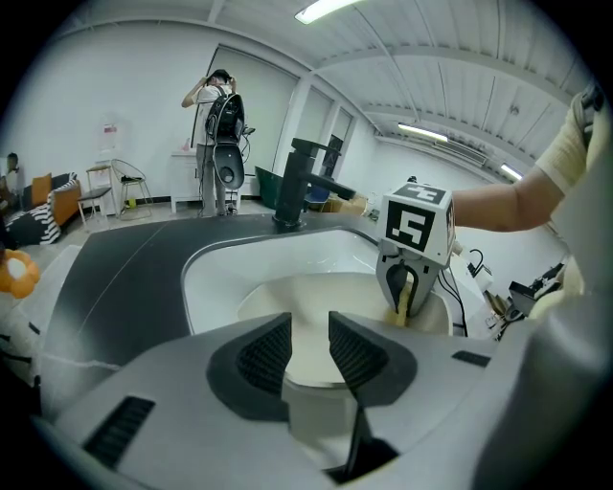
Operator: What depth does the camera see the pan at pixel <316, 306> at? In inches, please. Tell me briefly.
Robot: The pan at pixel <316, 306> appears at a camera distance of 12.5 in.
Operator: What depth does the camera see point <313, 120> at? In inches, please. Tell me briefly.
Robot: Point <313, 120> appears at a camera distance of 106.0 in.
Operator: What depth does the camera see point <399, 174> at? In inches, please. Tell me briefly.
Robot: Point <399, 174> appears at a camera distance of 147.1 in.
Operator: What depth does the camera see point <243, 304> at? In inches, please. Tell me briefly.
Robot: Point <243, 304> appears at a camera distance of 7.5 in.
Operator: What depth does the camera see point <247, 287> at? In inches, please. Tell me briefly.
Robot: Point <247, 287> appears at a camera distance of 9.7 in.
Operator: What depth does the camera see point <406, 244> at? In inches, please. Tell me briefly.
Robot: Point <406, 244> appears at a camera distance of 5.7 in.
